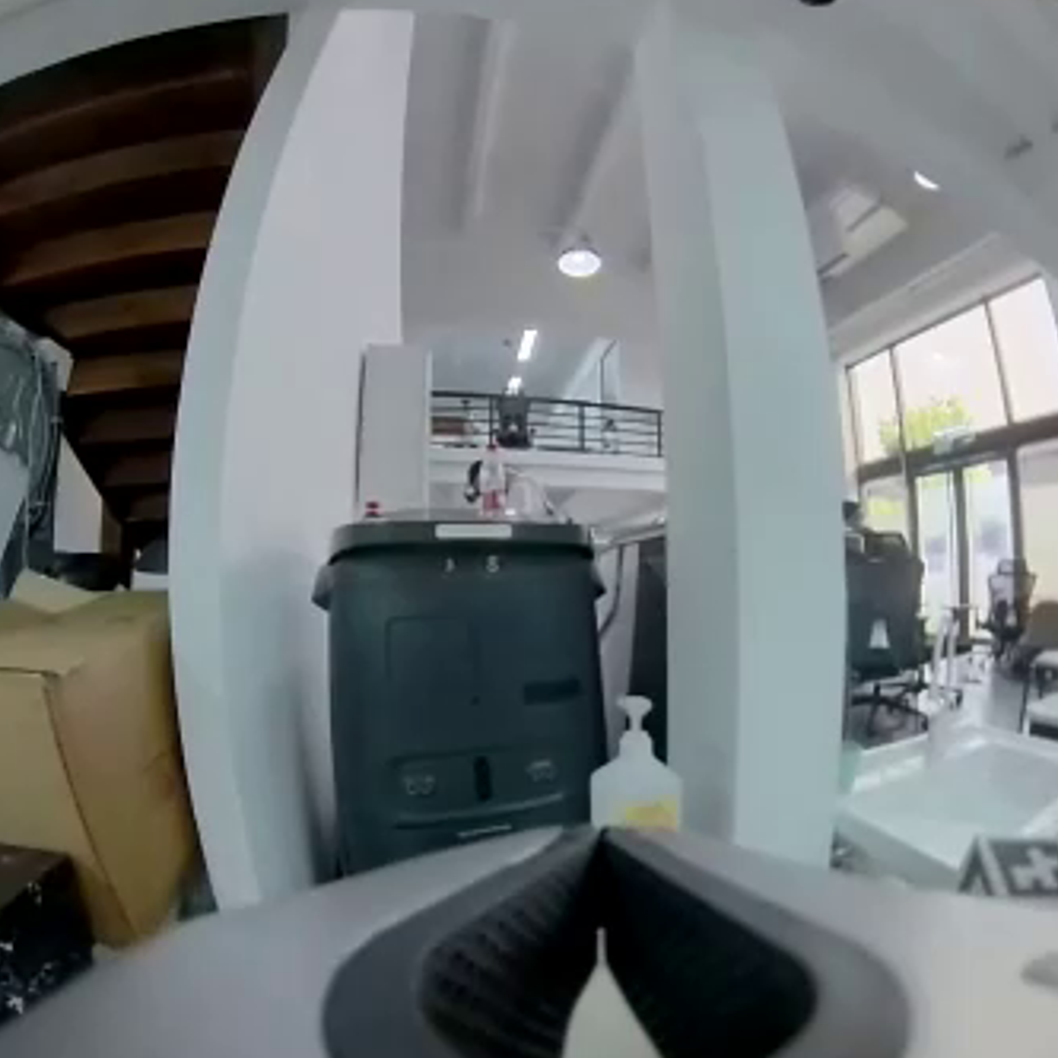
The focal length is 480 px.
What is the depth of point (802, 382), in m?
0.697
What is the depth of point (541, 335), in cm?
572.5
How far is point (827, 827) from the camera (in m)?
0.727
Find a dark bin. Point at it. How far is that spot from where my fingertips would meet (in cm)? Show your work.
Where the fingertips would meet: at (619, 808), depth ~ 11.0 cm
Dark bin: at (462, 687), depth ~ 85.9 cm
Ahead = object depth - fingertip depth = 85.9 - 11.0 = 74.9 cm
Right of the fingertips ~ -23.8 cm
Down from the fingertips ~ 13.0 cm
Total distance = sqrt(ahead**2 + right**2 + down**2) = sqrt(74.9**2 + (-23.8)**2 + 13.0**2) = 79.7 cm
